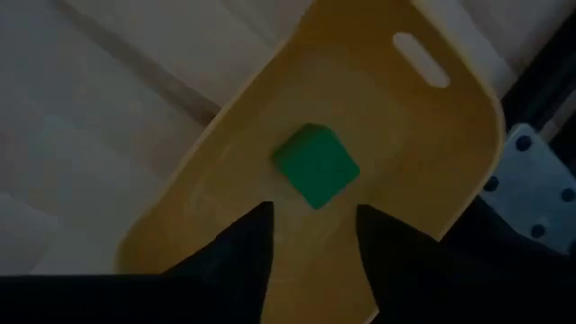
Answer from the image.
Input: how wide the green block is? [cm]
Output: 3.1 cm wide.
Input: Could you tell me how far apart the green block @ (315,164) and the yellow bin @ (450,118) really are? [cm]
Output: Looks like 7.1 cm.
